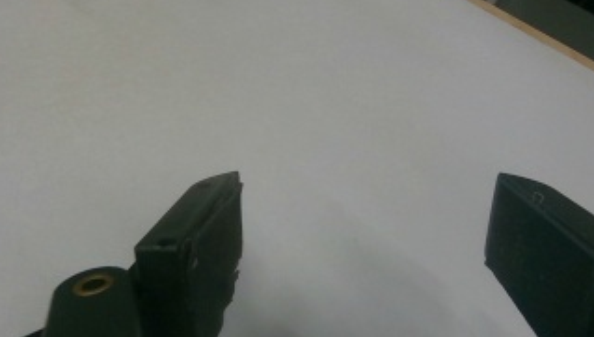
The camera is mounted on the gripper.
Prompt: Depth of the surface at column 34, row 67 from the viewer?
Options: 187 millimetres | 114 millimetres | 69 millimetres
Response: 187 millimetres

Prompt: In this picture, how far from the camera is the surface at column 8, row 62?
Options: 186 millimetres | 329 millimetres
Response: 186 millimetres

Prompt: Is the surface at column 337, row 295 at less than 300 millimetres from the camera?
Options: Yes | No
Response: Yes

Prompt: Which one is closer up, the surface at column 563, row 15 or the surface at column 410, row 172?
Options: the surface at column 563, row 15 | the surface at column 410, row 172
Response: the surface at column 410, row 172

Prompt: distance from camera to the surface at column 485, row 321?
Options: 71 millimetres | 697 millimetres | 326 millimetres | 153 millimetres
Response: 153 millimetres

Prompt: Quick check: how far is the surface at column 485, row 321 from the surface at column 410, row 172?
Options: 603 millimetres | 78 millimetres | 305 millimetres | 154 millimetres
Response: 78 millimetres

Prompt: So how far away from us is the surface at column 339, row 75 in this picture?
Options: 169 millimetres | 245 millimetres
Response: 245 millimetres

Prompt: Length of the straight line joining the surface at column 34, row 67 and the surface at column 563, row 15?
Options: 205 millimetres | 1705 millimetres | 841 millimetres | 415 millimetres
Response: 1705 millimetres

